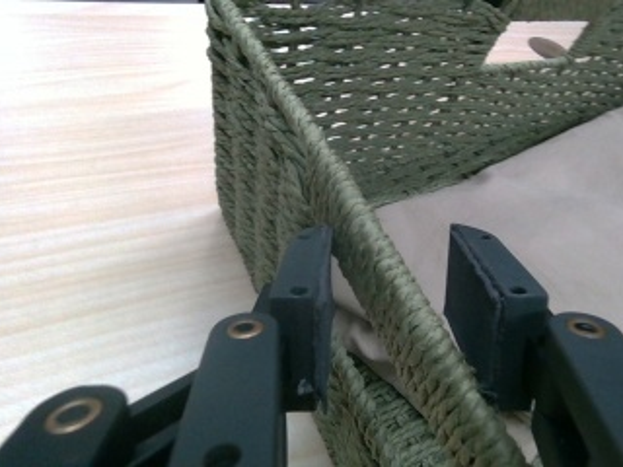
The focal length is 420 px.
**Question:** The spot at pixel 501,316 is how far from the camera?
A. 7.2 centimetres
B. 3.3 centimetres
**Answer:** A

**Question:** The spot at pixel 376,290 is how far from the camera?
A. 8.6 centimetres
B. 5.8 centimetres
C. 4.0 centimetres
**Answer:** A

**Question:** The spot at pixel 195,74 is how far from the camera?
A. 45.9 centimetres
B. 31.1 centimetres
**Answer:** B

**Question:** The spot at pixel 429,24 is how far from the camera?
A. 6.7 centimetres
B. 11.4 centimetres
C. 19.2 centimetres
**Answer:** C

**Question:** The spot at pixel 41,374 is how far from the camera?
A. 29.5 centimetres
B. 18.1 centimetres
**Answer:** B

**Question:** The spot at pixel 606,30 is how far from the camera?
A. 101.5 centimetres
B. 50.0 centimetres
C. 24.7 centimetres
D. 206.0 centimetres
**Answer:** C

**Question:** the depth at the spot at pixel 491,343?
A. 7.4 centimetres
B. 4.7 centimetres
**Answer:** A

